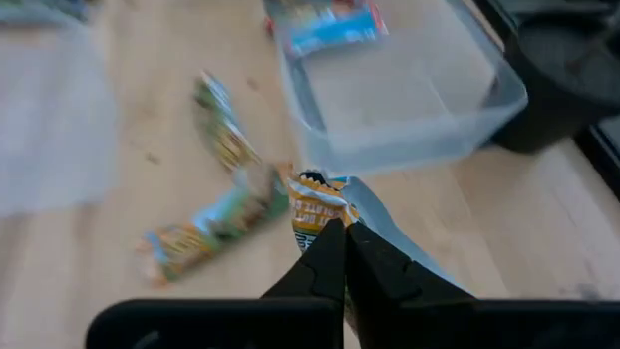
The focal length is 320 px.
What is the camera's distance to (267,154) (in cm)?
31.3

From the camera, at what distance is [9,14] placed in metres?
0.37

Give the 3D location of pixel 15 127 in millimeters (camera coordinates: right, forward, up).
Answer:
(-278, 306, 45)

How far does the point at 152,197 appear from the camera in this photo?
0.28 meters

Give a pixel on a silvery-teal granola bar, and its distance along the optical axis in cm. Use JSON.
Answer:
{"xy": [316, 207], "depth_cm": 11.5}

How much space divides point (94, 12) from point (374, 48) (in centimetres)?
35.3

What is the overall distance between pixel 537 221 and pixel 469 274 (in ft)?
0.31

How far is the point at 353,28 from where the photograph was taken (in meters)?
0.39

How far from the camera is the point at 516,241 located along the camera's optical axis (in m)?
0.28

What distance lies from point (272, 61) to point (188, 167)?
166 mm

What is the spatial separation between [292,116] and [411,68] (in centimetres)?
17.1

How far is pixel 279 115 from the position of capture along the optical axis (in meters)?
0.34

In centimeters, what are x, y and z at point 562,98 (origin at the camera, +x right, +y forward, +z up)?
(20.3, 25.6, 6.1)

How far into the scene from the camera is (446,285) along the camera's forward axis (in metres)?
0.06

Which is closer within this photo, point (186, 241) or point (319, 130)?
point (186, 241)

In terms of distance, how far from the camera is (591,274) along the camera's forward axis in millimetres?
274

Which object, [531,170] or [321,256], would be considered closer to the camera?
[321,256]

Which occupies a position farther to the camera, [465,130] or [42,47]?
[42,47]
